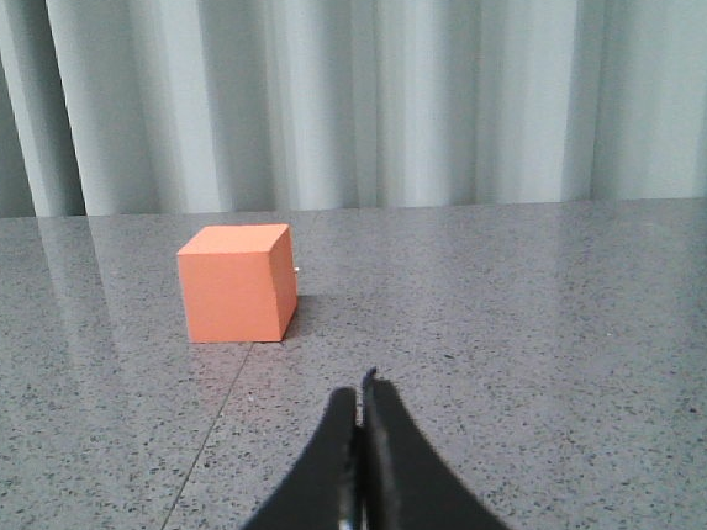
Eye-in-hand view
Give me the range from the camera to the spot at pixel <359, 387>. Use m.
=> Approximately 0.333 metres
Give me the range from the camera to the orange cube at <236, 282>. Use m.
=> Approximately 0.382 metres
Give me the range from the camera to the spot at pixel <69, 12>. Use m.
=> Approximately 0.657 metres
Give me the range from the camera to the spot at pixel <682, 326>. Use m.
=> Approximately 0.387 metres
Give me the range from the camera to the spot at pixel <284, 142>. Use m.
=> Approximately 0.716 metres
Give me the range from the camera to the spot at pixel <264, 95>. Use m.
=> Approximately 0.703 metres
